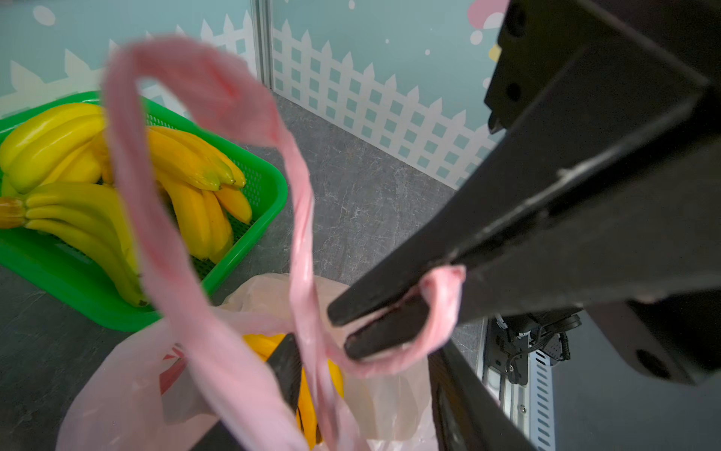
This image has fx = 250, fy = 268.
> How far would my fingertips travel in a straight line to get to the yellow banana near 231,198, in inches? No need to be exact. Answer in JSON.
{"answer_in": 15}
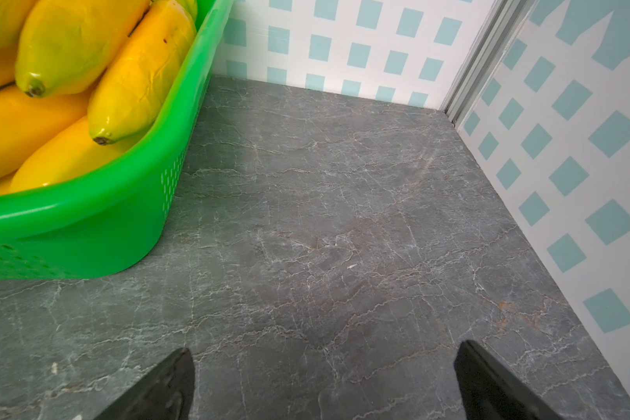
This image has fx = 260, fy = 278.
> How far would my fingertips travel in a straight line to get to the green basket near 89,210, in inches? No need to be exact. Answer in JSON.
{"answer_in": 4}
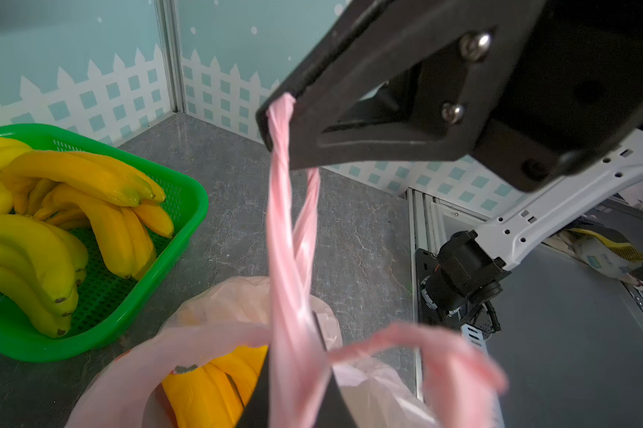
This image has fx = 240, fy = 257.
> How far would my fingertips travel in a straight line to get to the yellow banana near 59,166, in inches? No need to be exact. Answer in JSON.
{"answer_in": 15}
